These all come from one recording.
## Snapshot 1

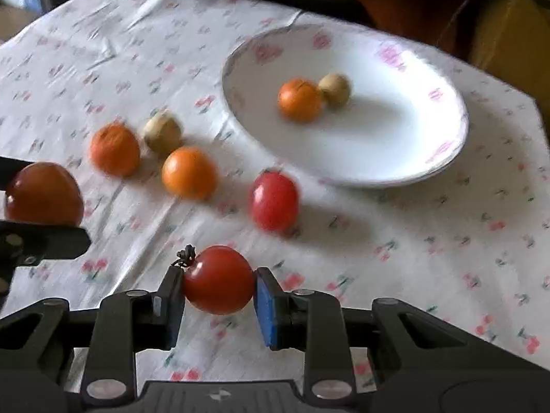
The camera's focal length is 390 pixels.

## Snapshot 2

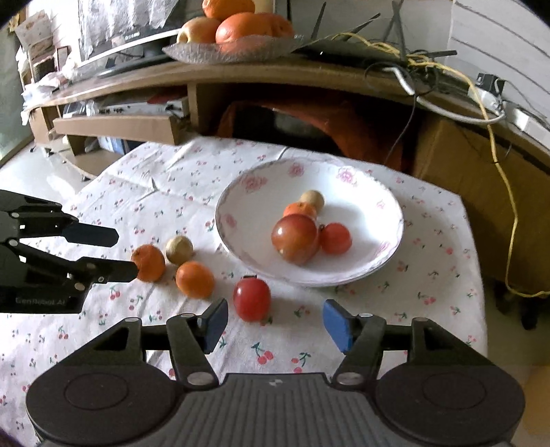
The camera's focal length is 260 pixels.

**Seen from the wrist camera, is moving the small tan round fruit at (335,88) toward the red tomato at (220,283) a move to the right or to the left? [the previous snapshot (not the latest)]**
left

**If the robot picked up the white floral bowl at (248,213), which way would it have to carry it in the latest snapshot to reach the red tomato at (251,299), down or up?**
down

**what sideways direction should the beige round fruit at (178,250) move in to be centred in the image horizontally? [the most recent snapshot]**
right

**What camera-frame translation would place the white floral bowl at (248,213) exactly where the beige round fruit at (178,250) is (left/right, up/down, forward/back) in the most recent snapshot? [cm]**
left 6.1 cm, down 3.7 cm, back 3.7 cm

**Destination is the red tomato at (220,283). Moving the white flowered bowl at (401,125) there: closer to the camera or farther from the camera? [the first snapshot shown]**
closer

